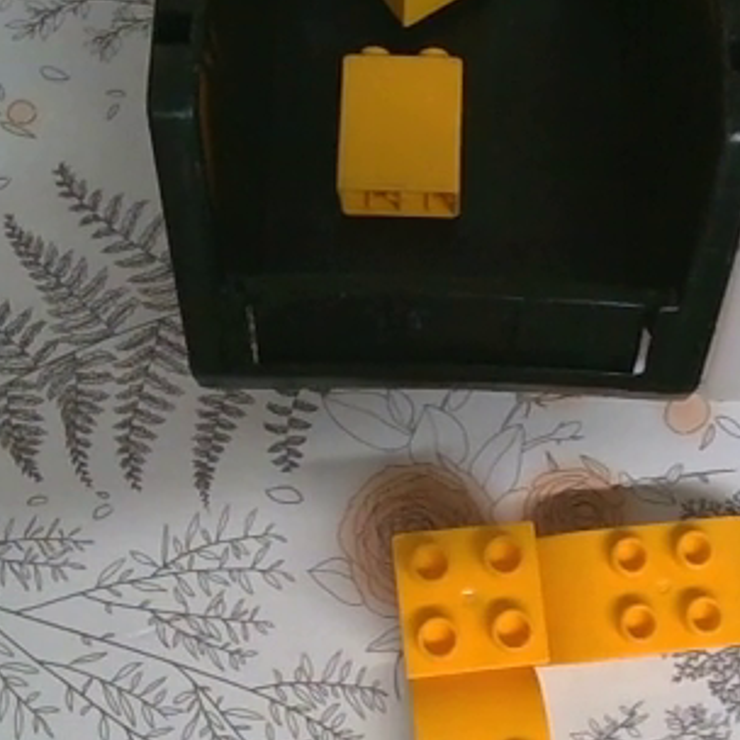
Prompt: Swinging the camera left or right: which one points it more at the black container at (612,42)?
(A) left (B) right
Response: (B)

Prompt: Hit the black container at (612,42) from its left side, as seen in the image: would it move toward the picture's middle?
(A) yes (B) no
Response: (B)

